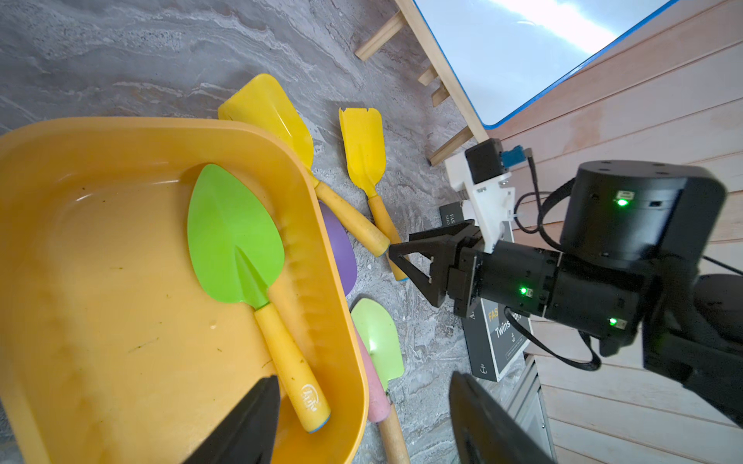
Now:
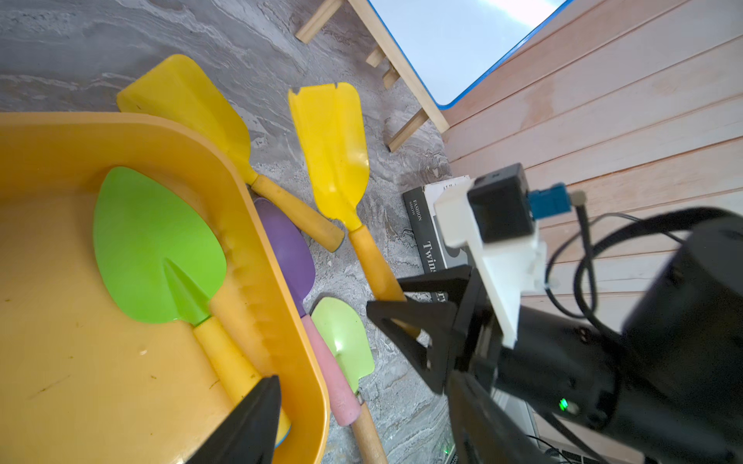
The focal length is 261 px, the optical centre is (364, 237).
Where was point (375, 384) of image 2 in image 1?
[401, 388]
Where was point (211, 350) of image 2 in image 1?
[269, 332]
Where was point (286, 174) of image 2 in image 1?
[338, 180]
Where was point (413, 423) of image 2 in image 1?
[434, 433]
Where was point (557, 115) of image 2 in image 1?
[604, 141]
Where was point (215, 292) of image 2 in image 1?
[273, 281]
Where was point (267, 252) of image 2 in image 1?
[327, 250]
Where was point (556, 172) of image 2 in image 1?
hidden
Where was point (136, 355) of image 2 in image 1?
[207, 328]
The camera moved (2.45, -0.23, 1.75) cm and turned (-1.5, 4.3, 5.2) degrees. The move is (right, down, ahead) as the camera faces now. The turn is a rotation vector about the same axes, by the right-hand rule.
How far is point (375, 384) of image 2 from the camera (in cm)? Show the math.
In image 1: (401, 388)
Lens distortion: small, but non-square pixels can throw off triangulation
Depth ≈ 31.8 cm
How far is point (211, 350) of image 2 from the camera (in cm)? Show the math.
In image 1: (269, 332)
Lens distortion: small
With the camera's turn undone = (269, 332) rotated by (1.5, -4.3, -5.2) degrees = (256, 336)
Parallax in x = 256 - 211 = 45 px
Pixels from centre = 256 - 364 = -108 px
Depth = (focal length * move right - pixels from centre * move ahead) / parallax = (261 * 2.45 - (-108) * 1.75) / 45 = (639.45 - (-189)) / 45 = 828.45 / 45 = 18.4 cm
